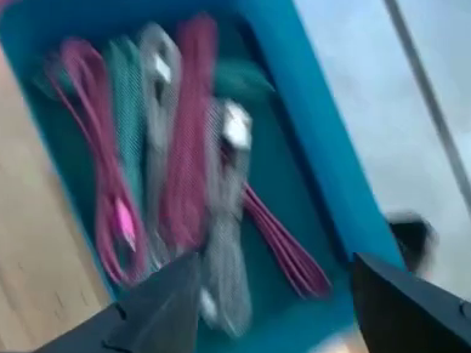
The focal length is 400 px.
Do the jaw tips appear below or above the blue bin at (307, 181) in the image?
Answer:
The jaw tips appear below the blue bin at (307, 181) in the image.
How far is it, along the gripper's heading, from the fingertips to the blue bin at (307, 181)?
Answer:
21.2 cm from the fingertips.
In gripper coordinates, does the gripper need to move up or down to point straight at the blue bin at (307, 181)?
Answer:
You'd move down.
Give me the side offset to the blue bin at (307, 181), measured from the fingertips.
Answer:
Approximately 4.1 cm to the right.
